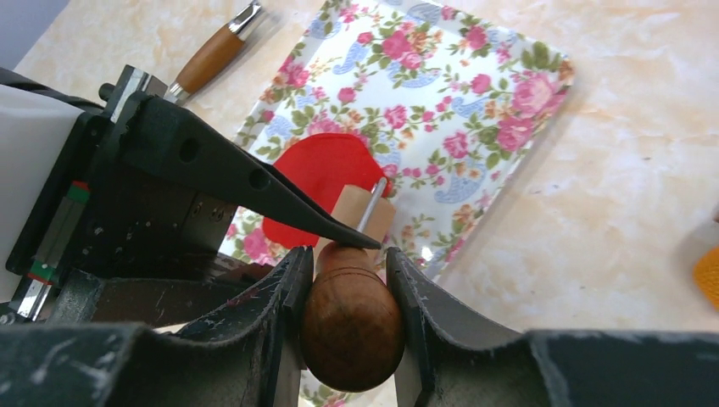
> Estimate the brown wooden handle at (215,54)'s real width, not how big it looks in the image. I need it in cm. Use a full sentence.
The brown wooden handle at (215,54) is roughly 2.7 centimetres across.
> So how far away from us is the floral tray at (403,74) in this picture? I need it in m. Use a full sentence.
Relative to the camera, the floral tray at (403,74) sits at a depth of 0.295 metres.
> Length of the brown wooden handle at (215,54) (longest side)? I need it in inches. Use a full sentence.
In the real world, the longest dimension of the brown wooden handle at (215,54) is about 2.9 inches.
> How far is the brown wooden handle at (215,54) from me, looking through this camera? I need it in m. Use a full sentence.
From the lens, the brown wooden handle at (215,54) is about 0.349 metres away.
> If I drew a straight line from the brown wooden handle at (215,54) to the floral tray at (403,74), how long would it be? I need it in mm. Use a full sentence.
The distance separating the brown wooden handle at (215,54) and the floral tray at (403,74) is roughly 186 millimetres.
